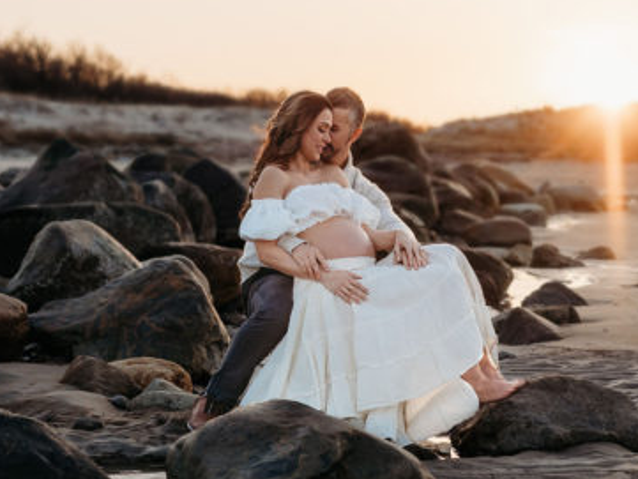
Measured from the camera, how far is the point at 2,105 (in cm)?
4040

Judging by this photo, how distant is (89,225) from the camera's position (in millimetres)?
9470

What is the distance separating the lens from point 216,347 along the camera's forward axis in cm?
803

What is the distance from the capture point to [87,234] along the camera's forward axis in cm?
932

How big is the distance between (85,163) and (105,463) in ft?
22.7

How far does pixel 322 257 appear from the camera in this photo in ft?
19.8

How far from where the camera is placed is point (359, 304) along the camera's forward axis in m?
5.89

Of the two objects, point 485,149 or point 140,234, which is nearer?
point 140,234

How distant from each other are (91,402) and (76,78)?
139 feet

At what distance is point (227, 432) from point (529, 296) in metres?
6.48

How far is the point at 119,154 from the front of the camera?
32.4 meters

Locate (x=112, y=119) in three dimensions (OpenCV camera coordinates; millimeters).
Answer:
(-6692, -3898, 41648)

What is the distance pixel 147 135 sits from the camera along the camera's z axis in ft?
126

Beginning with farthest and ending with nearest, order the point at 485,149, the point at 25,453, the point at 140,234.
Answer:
the point at 485,149
the point at 140,234
the point at 25,453

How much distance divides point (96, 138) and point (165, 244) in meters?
26.5

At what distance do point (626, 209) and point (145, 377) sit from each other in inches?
768

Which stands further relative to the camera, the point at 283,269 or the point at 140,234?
the point at 140,234

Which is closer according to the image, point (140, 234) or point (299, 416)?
point (299, 416)

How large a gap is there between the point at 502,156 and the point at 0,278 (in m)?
36.1

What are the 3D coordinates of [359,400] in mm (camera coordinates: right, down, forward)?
(184, 725, 5804)

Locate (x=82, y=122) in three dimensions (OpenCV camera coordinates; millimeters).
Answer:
(-7433, -3670, 40429)

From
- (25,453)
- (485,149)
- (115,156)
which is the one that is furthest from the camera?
(485,149)

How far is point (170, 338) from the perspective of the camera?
309 inches
